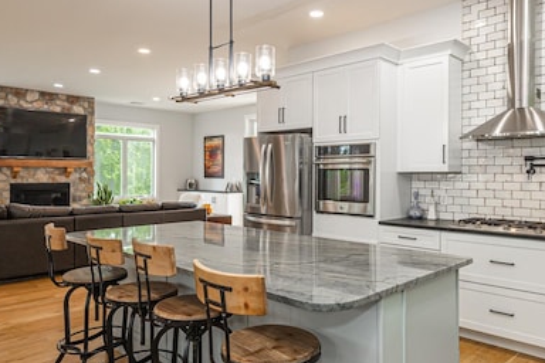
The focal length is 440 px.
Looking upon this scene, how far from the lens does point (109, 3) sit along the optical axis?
415 centimetres

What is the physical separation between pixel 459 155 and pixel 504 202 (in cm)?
56

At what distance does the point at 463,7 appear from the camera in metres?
3.87

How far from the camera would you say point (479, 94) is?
3.78 meters

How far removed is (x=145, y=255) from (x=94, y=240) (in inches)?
22.1

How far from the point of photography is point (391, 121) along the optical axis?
4.00 m

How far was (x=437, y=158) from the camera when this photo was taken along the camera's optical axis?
12.4 feet

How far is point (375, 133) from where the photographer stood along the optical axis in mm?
3914

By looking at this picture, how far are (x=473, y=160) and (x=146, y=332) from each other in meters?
3.01

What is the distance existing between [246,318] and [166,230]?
4.41 ft

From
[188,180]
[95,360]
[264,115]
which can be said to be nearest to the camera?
[95,360]

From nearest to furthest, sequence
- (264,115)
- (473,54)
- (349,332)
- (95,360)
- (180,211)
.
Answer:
(349,332) → (95,360) → (473,54) → (264,115) → (180,211)

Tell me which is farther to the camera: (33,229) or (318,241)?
(33,229)

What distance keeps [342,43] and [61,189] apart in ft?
21.8

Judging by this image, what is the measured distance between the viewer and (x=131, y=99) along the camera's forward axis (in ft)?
31.4

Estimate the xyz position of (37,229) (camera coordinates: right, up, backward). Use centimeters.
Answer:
(-272, -55, -535)

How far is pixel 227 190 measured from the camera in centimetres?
1032

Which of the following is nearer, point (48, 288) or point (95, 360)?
point (95, 360)

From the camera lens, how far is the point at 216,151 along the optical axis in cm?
1077

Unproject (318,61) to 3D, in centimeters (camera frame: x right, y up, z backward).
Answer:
(47, 119, -435)

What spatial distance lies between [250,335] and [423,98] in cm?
284

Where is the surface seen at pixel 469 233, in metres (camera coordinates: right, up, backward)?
(1.50, -0.39, -3.27)
